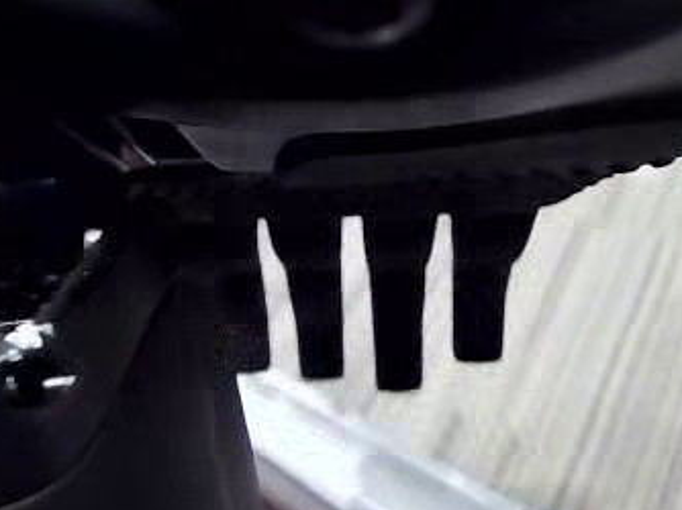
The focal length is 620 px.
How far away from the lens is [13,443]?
0.154 ft

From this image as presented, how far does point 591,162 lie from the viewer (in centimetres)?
7.0

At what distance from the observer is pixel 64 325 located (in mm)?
50

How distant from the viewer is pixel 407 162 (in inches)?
2.67

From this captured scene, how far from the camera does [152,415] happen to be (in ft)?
0.195

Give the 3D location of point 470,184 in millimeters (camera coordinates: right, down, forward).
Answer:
(15, -8, 73)

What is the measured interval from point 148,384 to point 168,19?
0.034 m

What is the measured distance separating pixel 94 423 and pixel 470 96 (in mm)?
45

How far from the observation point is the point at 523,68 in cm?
5.6

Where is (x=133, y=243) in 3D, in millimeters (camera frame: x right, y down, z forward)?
(-21, -1, 60)

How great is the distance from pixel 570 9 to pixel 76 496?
59 mm

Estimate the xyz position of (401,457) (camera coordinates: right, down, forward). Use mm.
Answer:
(16, 55, 165)

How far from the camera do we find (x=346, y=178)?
0.227 feet

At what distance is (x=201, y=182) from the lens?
65mm

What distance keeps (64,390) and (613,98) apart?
5.5cm

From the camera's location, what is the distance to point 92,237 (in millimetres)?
58
